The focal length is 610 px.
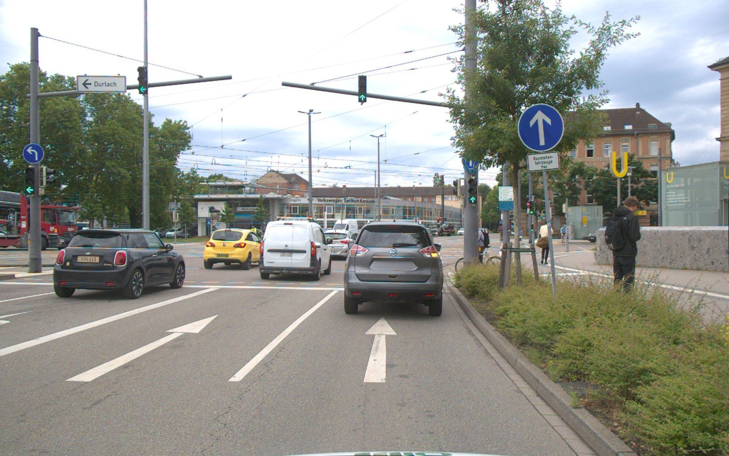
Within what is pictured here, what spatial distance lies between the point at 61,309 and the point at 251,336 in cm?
457

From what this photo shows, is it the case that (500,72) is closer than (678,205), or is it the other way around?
(500,72)

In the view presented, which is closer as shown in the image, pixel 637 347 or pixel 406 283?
pixel 637 347

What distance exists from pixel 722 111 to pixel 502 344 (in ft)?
120

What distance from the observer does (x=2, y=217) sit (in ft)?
139

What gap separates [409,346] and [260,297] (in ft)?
21.3

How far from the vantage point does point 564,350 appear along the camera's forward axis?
6285 mm

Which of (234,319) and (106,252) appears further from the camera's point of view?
(106,252)

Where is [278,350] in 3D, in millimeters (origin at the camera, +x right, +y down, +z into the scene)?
(-1158, 1519, 7757)

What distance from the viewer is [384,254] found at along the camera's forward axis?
10.4 m

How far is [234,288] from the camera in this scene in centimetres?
1581

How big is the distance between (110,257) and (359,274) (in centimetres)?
523

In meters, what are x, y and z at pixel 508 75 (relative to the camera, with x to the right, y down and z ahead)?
(2.60, -2.68, 11.59)

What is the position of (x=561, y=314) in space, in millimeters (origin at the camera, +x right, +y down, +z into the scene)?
(2272, 1019, 7301)

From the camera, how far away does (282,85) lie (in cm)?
1957

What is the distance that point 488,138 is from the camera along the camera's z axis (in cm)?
1098

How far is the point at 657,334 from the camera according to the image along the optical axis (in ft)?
16.2

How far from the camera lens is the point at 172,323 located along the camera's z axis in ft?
32.1

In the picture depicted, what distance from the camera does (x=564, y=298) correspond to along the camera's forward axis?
8.35 m

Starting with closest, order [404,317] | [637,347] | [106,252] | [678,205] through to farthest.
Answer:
[637,347], [404,317], [106,252], [678,205]

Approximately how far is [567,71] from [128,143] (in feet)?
247

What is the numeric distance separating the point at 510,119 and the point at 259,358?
702cm

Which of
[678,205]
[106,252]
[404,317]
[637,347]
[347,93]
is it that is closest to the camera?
[637,347]
